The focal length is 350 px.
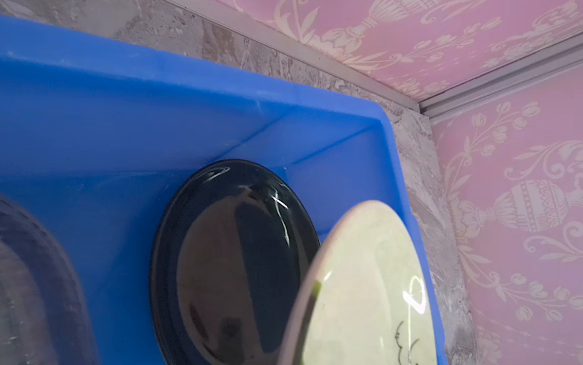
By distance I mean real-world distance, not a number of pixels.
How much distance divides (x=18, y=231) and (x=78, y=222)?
43 mm

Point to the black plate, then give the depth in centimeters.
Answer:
[233, 280], 21.3 centimeters

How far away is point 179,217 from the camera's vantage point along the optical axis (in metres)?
0.181

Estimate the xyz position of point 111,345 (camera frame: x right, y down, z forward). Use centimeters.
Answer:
(-9.2, 7.8, 16.5)

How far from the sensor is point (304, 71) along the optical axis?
377 mm

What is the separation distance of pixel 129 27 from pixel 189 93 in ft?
0.444

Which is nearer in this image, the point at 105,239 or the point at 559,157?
the point at 105,239

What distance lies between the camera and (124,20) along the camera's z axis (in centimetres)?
23.1

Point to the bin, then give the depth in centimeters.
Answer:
(52, 93), 10.7 centimeters

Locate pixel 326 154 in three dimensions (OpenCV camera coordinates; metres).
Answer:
(0.027, -0.020, 0.278)

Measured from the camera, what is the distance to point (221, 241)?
0.212 m

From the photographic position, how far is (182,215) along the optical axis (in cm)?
18.2

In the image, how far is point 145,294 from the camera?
18.5 centimetres

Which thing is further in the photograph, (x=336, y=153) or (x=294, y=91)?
(x=336, y=153)

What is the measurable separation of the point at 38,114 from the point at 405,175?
469mm

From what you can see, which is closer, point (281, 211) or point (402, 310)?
point (402, 310)

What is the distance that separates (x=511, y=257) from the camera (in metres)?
0.606

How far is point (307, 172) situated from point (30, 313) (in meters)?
0.206

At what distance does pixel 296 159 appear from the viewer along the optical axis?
11.26 inches
